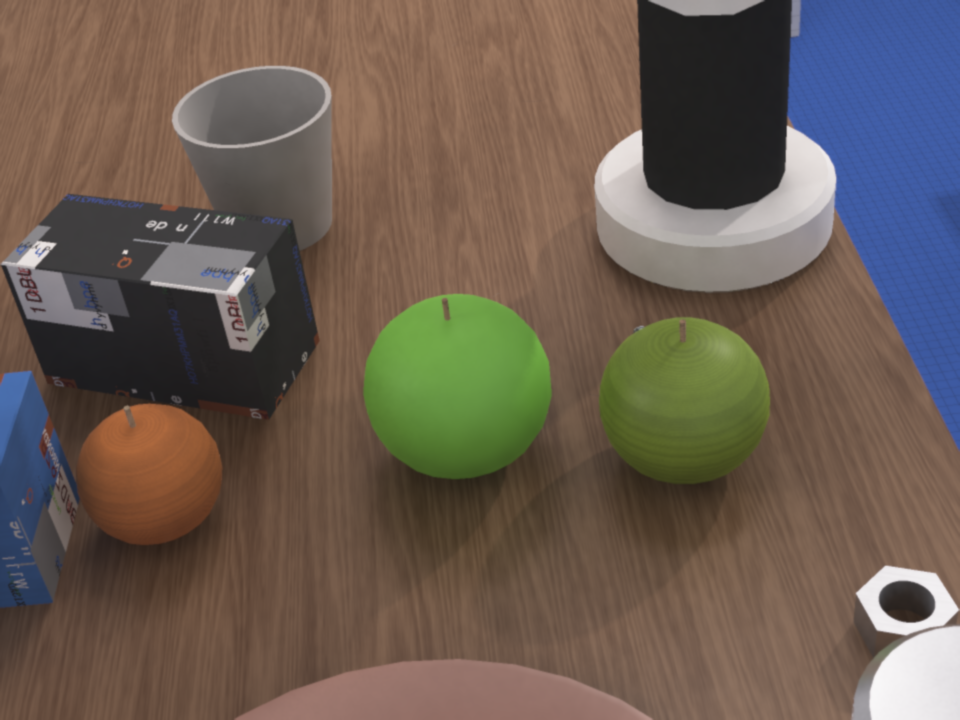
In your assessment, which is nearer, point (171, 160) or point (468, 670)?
point (468, 670)

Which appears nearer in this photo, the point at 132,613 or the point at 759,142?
the point at 132,613

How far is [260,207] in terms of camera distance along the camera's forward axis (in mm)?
752

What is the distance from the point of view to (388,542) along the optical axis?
0.608 meters

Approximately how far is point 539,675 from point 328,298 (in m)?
0.283

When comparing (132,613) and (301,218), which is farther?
(301,218)

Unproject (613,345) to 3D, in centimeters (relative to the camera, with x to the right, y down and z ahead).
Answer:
(6.5, -0.7, 69.2)

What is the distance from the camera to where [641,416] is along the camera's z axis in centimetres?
58.0

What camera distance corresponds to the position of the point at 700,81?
66.5cm

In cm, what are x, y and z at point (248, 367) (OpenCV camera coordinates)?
(-10.6, 0.3, 65.6)

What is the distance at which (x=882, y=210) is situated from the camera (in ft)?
7.430

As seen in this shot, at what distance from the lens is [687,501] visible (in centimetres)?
60.8

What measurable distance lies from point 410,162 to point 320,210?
86mm

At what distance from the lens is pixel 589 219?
77.6 centimetres

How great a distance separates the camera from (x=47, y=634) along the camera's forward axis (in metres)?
0.588

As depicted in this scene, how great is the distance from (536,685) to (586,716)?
2.3cm

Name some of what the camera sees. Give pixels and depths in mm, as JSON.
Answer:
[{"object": "box", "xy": [165, 303], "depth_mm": 646}, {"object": "cup", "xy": [270, 165], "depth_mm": 732}]

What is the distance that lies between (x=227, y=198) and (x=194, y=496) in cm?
21.1
